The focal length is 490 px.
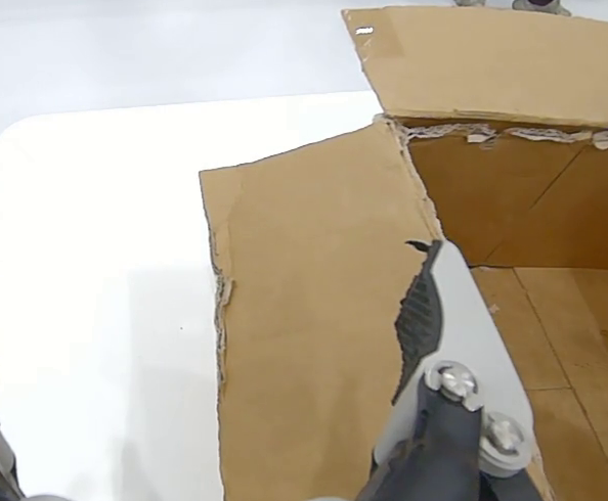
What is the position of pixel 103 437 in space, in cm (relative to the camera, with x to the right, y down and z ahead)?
(-12.9, 12.4, 30.8)

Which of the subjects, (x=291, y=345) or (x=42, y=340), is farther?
(x=42, y=340)

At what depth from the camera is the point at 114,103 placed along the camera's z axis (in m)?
1.529

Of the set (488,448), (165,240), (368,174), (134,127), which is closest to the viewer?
(488,448)

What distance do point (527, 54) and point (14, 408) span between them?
0.436 m

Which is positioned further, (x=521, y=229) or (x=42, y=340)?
(x=521, y=229)

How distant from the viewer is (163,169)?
18.09 inches

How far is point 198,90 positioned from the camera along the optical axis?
1.662m

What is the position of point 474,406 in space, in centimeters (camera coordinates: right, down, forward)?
(2.8, 2.6, 9.1)

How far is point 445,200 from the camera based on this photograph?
38.7 cm

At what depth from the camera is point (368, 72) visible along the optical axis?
33.0 centimetres

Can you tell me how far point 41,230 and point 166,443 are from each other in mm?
207

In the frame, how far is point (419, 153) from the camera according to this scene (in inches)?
13.41

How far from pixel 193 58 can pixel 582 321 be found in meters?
1.649

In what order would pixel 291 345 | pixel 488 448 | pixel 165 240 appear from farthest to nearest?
pixel 165 240 > pixel 291 345 > pixel 488 448

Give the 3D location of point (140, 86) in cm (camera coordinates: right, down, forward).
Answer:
(-55.5, -57.4, 160.9)

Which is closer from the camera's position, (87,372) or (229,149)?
(87,372)

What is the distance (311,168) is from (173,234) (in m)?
0.173

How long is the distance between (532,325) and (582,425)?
82mm

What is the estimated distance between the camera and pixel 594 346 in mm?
457

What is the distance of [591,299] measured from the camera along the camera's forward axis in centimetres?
49.0

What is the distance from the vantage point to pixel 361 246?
260 millimetres

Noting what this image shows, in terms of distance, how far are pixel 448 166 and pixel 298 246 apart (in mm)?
144
